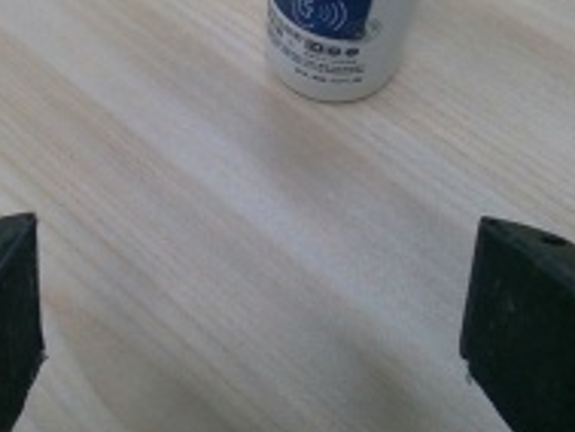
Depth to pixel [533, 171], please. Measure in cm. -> 14.7cm.
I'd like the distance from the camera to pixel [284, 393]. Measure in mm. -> 123mm.
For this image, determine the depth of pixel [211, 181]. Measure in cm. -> 13.9cm.
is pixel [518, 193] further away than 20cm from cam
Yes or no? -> No.
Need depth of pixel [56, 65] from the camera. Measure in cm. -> 14.8cm.
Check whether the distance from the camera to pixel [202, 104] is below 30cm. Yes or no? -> Yes.
